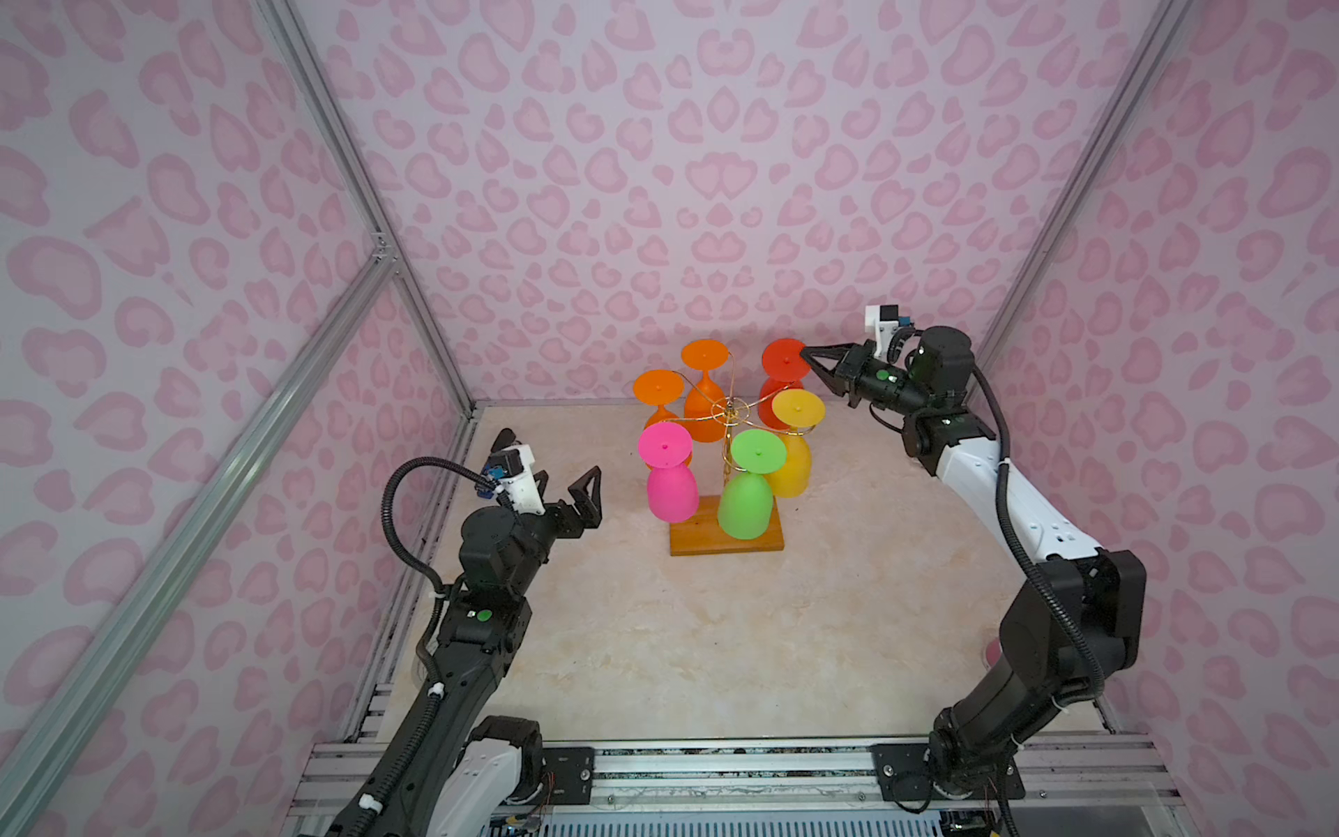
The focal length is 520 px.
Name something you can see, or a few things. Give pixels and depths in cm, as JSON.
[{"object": "aluminium diagonal frame bar", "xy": [379, 270], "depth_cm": 88.8}]
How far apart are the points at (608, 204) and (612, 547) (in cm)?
62.4
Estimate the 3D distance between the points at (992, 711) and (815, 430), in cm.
38.7
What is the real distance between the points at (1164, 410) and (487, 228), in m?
1.125
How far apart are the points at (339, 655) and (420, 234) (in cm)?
73.6
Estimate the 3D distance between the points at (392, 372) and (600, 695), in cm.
70.1
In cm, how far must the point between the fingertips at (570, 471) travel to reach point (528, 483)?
11.1
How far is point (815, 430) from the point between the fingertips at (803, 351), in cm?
13.0
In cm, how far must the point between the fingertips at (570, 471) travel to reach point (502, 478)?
14.1
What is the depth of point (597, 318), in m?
1.091
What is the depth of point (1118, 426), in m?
0.840
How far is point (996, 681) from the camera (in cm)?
57.5
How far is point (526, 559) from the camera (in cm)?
63.5
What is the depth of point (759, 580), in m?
0.957
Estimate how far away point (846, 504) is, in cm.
104.5
